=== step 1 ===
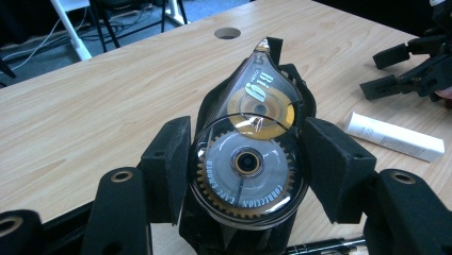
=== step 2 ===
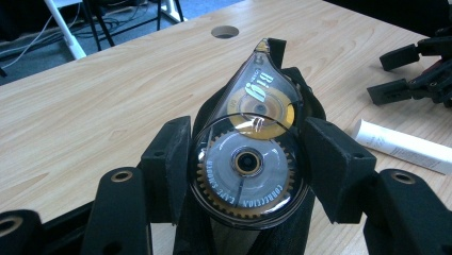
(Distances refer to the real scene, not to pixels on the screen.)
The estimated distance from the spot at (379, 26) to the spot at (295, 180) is 454 mm.
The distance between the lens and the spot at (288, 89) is 114 mm.
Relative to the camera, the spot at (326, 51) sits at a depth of 363 mm.
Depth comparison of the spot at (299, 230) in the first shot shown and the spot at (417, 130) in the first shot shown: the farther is the spot at (417, 130) in the first shot shown.
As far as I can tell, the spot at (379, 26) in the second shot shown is 413 mm from the camera.
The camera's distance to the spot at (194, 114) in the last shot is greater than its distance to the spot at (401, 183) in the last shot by 212 mm.
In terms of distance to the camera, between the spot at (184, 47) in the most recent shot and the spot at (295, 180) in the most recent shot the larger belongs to the spot at (184, 47) in the most recent shot.
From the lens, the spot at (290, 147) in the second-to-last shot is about 94 mm away.
